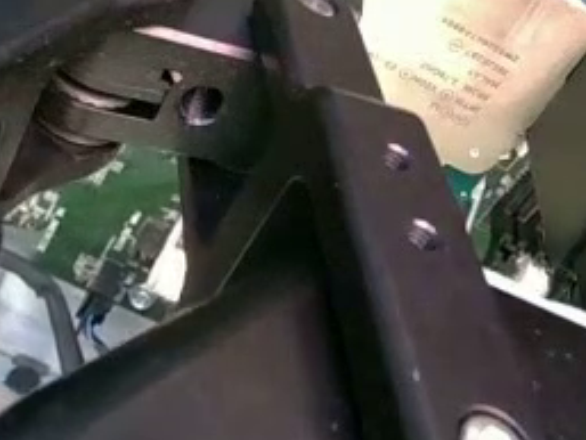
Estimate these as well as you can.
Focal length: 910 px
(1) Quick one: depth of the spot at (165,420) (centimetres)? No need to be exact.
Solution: 7 centimetres, roughly.
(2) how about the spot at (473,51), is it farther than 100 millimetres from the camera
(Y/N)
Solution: Y.
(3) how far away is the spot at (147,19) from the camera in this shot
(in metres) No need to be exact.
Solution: Close to 0.10 metres.
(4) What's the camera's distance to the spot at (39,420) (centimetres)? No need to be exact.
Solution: I'd say 6 centimetres.
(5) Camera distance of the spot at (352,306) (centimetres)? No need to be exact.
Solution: I'd say 8 centimetres.
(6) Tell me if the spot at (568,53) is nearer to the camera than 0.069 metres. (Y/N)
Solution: N.
